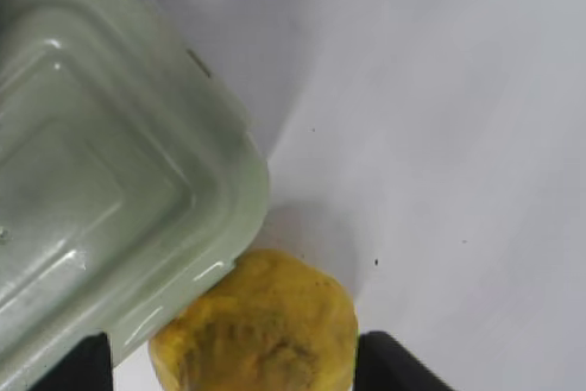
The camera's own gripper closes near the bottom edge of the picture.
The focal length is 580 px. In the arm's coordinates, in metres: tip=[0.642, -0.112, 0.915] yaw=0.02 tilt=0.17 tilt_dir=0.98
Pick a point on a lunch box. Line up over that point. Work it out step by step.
Lunch box: pixel (36, 214)
Spot straight below the gripper: (207, 267)
Error right in the picture ≈ -0.052 m
Error up in the picture ≈ 0.019 m
Picture right, in the arm's axes = (cos(yaw), sin(yaw)) = (cos(0.02), sin(0.02)) = (1.000, 0.020)
Picture up, in the arm's axes = (-sin(yaw), cos(yaw)) = (-0.020, 1.000)
Move = error right × picture right + error up × picture up = -0.052 × (1.000, 0.020) + 0.019 × (-0.020, 1.000) = (-0.052, 0.018) m
Target = tip + move = (0.642, -0.112) + (-0.052, 0.018) = (0.590, -0.094) m
Distance to move = √((-0.052)² + 0.018²) = 0.055 m
Already lined up (within 0.02 m)? 0.055 ≥ 0.02, so no
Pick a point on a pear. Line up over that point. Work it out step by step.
Pear: pixel (260, 345)
Spot straight below the gripper: (207, 267)
Error right in the picture ≈ 0.017 m
Error up in the picture ≈ -0.022 m
Picture right, in the arm's axes = (cos(yaw), sin(yaw)) = (cos(0.02), sin(0.02)) = (1.000, 0.020)
Picture up, in the arm's axes = (-sin(yaw), cos(yaw)) = (-0.020, 1.000)
Move = error right × picture right + error up × picture up = 0.017 × (1.000, 0.020) + (-0.022) × (-0.020, 1.000) = (0.017, -0.022) m
Target = tip + move = (0.642, -0.112) + (0.017, -0.022) = (0.659, -0.134) m
Distance to move = √(0.017² + (-0.022)²) = 0.028 m
Already lined up (within 0.02 m)? 0.028 ≥ 0.02, so no
